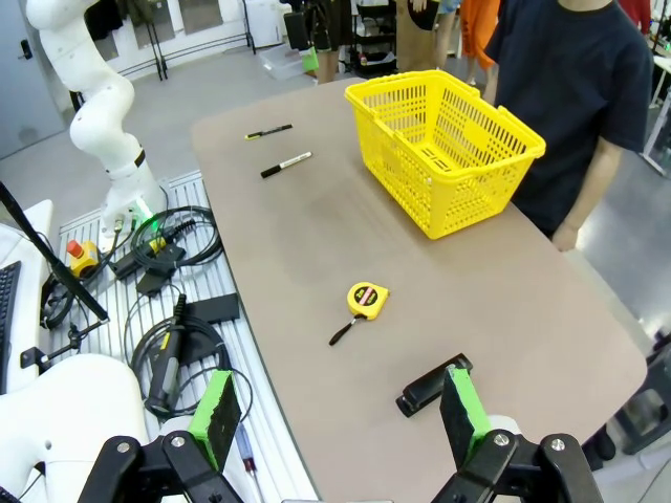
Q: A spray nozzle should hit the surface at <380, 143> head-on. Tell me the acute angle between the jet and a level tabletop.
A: about 11 deg
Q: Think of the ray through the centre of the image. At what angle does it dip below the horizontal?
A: about 50 deg
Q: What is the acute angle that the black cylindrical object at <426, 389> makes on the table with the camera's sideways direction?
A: about 34 deg
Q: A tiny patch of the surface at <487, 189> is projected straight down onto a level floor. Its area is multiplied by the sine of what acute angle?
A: about 9 deg
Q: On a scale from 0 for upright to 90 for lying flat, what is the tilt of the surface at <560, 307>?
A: about 90 deg
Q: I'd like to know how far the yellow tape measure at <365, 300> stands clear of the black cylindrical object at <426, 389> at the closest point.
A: about 12.8 centimetres
